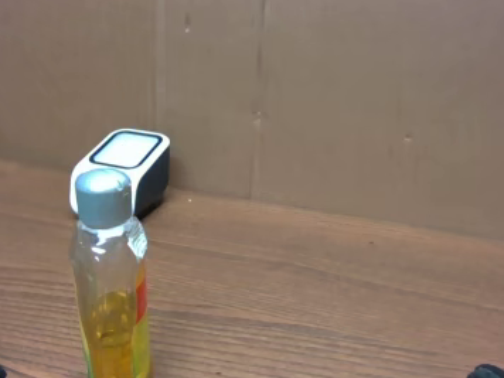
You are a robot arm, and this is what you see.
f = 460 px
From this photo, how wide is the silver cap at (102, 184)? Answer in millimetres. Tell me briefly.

Width-wise, the silver cap at (102, 184) comes in at 30 millimetres.

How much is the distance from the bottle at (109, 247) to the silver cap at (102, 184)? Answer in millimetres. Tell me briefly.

Between the bottle at (109, 247) and the silver cap at (102, 184), the distance is 36 millimetres.

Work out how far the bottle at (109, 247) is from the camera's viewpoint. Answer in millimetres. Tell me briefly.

The camera sees the bottle at (109, 247) at a depth of 263 millimetres.

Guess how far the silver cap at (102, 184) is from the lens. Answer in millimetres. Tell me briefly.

The distance from the camera to the silver cap at (102, 184) is 254 millimetres.

